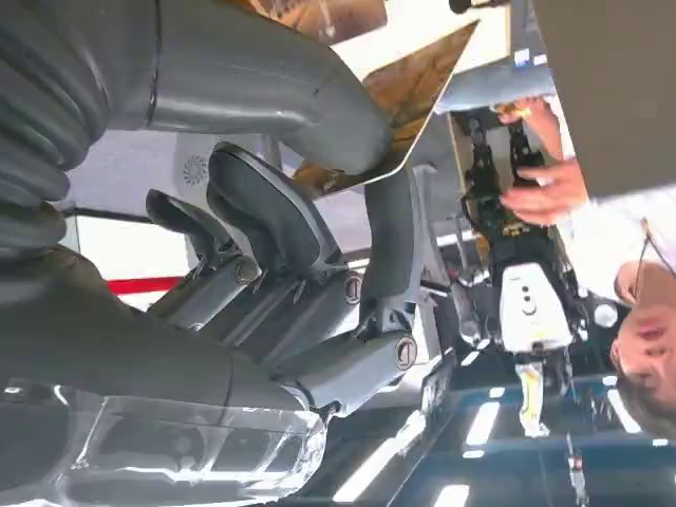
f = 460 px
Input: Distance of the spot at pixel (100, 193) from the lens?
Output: 305.2 centimetres.
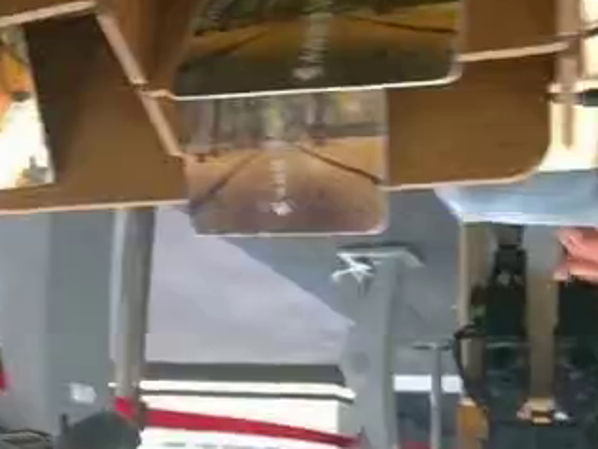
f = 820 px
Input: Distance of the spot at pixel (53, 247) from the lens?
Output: 134.5 centimetres.
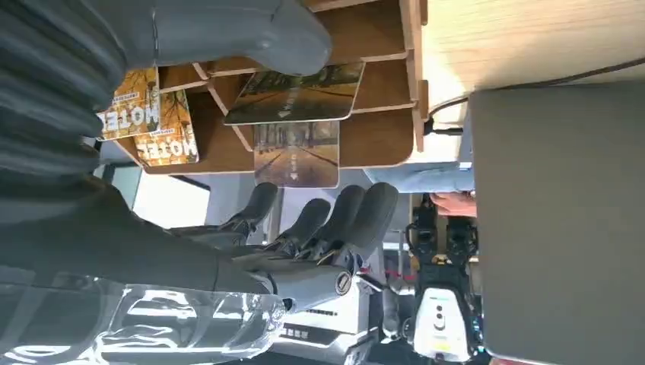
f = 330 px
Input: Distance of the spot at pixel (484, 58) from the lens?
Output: 28.8 centimetres.
